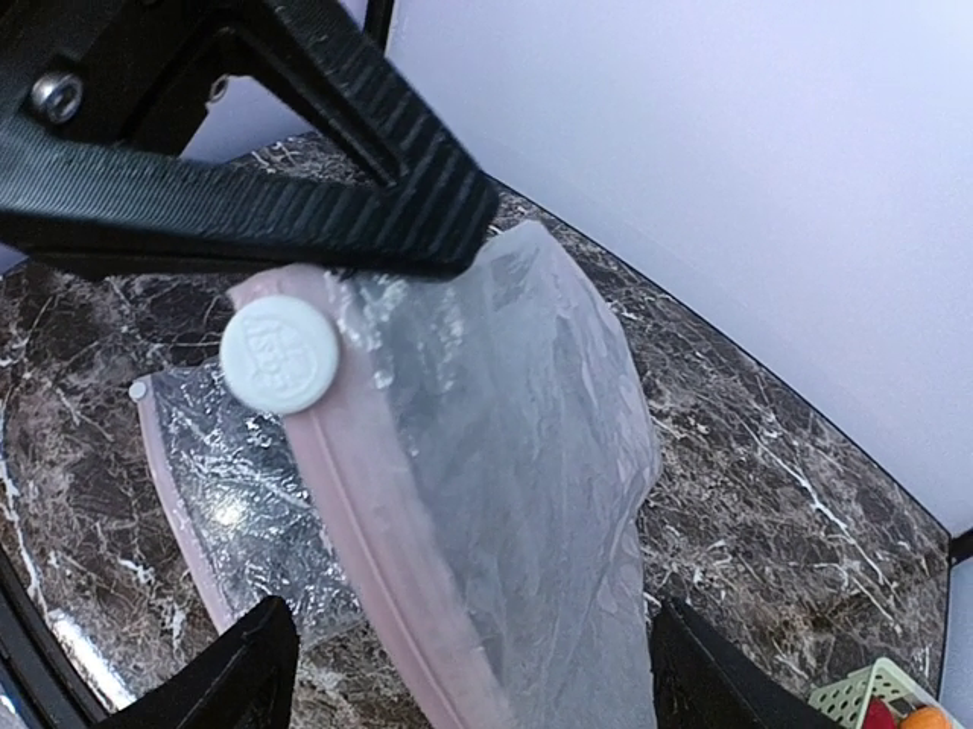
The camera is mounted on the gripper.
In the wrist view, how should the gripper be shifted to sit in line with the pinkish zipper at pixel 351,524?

Adjust 1.7 cm left and 3.7 cm up.

